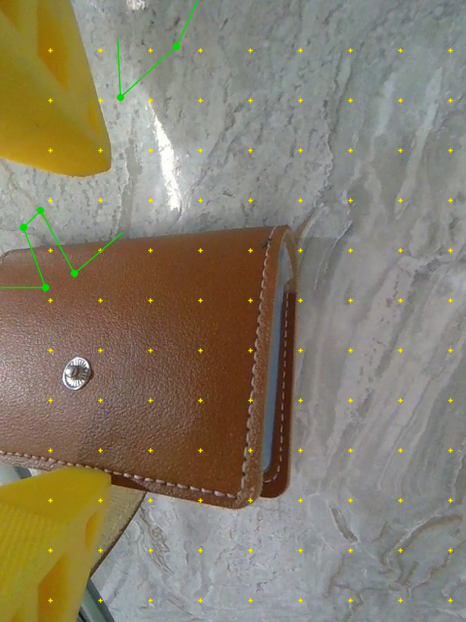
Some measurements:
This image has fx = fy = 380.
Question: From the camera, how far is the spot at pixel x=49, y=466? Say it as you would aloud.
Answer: Ten centimetres.

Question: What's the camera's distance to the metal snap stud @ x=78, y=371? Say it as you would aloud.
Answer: Ten centimetres.

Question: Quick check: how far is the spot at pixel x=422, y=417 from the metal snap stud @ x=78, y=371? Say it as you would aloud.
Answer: Twelve centimetres.

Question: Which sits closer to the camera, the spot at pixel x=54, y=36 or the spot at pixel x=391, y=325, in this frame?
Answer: The spot at pixel x=54, y=36.

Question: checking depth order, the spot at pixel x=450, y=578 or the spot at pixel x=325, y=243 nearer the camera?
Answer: The spot at pixel x=325, y=243.

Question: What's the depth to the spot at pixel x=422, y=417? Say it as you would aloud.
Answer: Thirteen centimetres.

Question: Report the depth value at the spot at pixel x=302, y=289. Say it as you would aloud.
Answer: Twelve centimetres.

